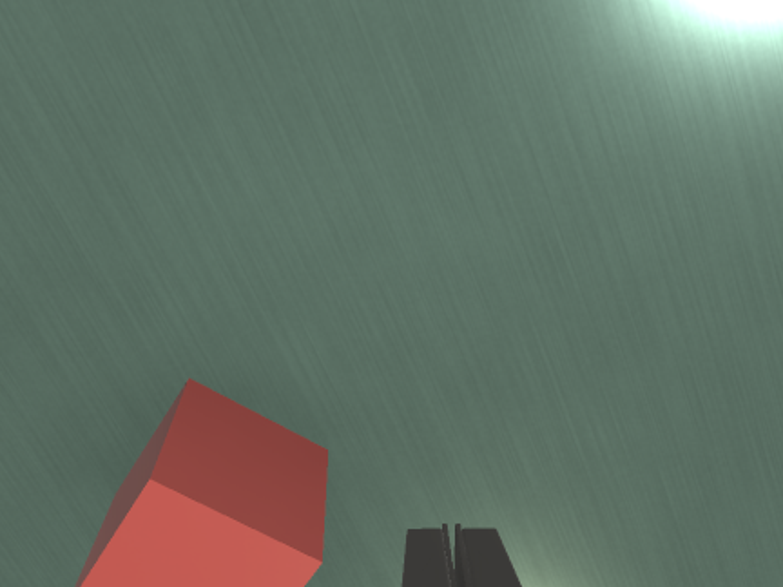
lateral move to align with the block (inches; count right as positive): -1.3
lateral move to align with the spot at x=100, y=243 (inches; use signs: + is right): -2.0
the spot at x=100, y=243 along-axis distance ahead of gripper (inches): 1.4
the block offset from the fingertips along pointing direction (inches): 0.4
